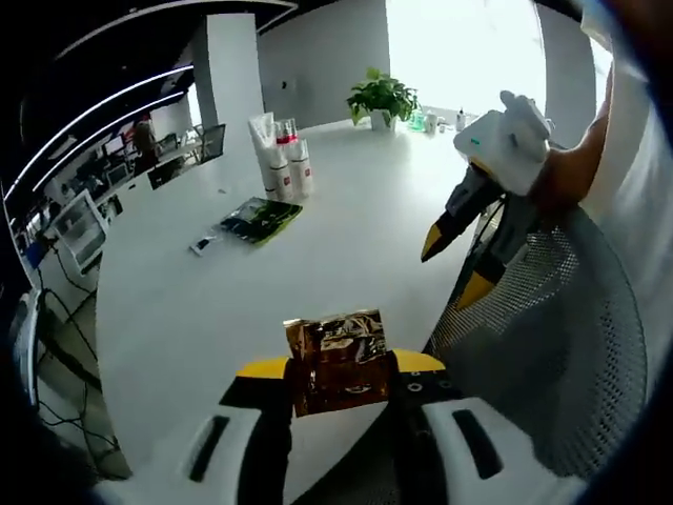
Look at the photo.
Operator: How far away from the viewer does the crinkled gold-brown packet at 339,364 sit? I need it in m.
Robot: 0.107
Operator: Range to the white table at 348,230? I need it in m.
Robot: 0.341
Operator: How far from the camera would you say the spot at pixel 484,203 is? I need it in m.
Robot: 0.186
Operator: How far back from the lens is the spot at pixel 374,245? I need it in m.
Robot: 0.309
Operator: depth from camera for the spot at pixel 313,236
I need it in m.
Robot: 0.335
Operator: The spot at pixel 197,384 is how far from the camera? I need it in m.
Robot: 0.162
